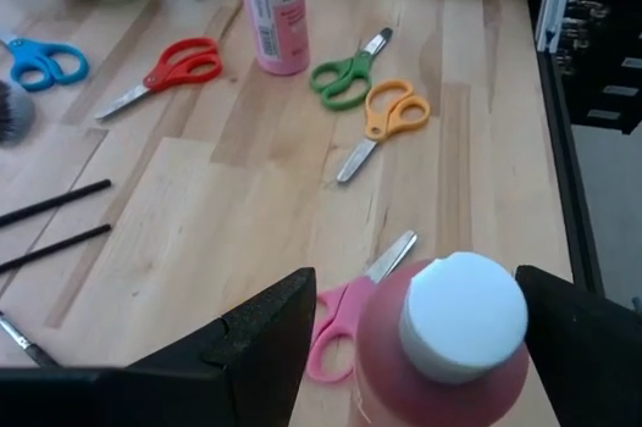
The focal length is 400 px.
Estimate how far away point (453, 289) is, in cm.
8.8
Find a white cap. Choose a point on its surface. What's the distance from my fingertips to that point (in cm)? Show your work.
Where the fingertips would meet: pixel (417, 282), depth ~ 11.0 cm
White cap: pixel (463, 321), depth ~ 8.4 cm
Ahead = object depth - fingertip depth = 8.4 - 11.0 = -2.6 cm
Right of the fingertips ~ 0.7 cm
Down from the fingertips ~ 0.4 cm
Total distance = sqrt(ahead**2 + right**2 + down**2) = sqrt((-2.6)**2 + 0.7**2 + 0.4**2) = 2.7 cm
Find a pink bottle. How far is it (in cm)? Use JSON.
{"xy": [441, 349], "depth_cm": 8.2}
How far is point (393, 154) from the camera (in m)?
0.321
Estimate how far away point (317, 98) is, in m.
0.351
